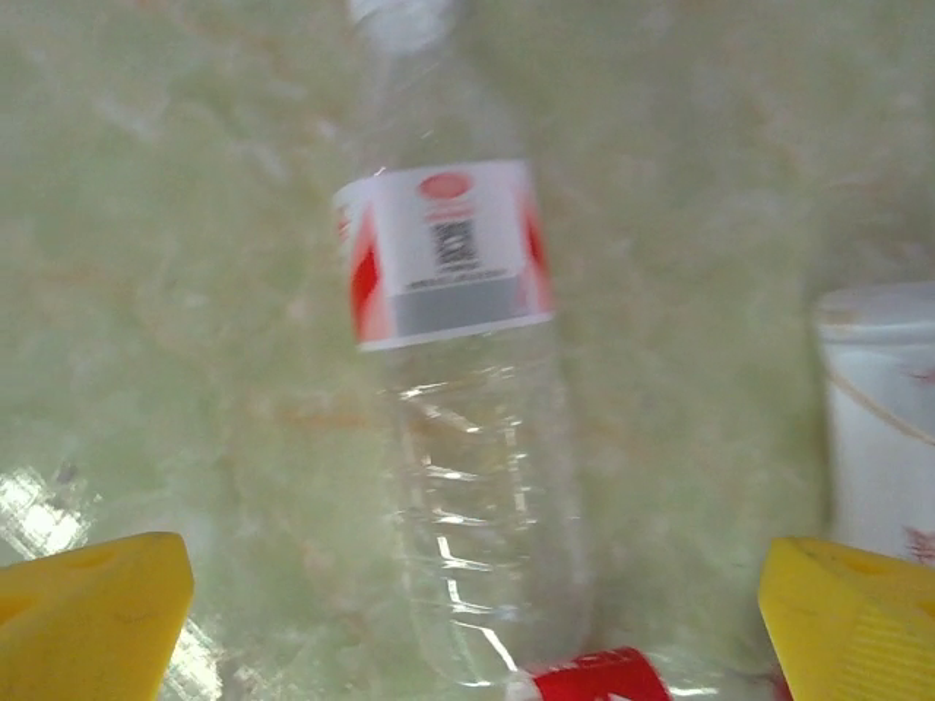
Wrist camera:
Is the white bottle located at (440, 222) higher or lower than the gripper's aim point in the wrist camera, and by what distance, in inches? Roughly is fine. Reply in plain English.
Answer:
Target offset 1 inch up.
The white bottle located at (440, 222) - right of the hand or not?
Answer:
nope
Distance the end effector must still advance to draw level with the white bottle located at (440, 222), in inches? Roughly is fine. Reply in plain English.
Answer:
Approximately 3 inches.
